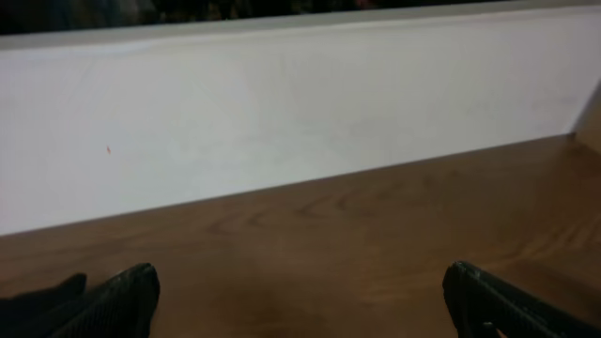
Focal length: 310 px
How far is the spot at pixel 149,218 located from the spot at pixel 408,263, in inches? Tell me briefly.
Roughly 22.3 inches in a straight line.
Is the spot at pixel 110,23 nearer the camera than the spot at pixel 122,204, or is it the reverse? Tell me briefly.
Should be the spot at pixel 110,23.
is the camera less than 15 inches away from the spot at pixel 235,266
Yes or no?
No
